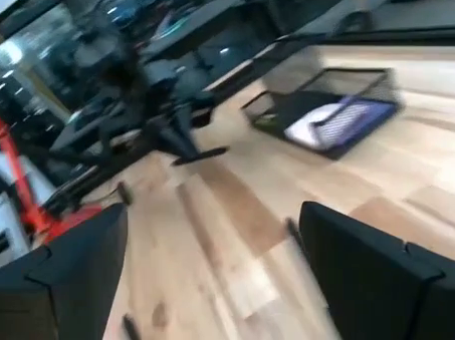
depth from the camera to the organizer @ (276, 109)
Seen from the camera, the organizer @ (276, 109) lies at a depth of 47.5 centimetres.
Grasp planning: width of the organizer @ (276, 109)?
The width of the organizer @ (276, 109) is 16.1 centimetres.
